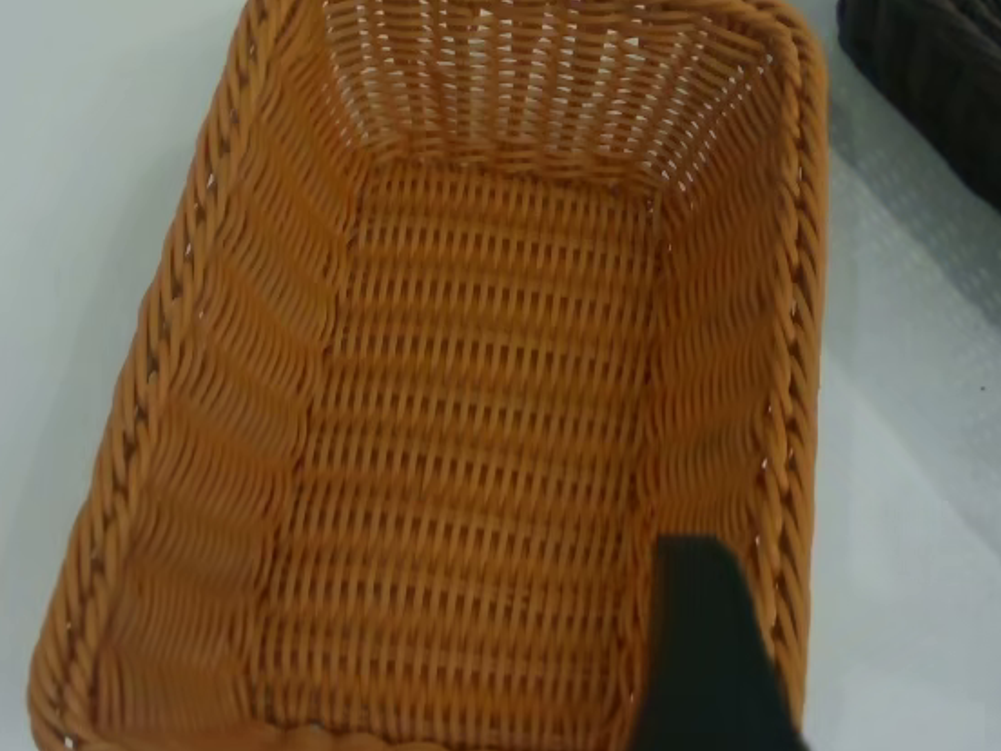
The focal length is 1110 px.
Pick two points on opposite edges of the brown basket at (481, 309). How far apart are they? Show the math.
Actual size ~ 20.6 cm
Edge pixels: (131, 352), (816, 382)
Apparent size = sqrt((816 - 131)**2 + (382 - 352)**2) = 686 px
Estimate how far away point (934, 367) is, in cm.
44.7
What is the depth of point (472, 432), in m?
0.409
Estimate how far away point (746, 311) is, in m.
0.374
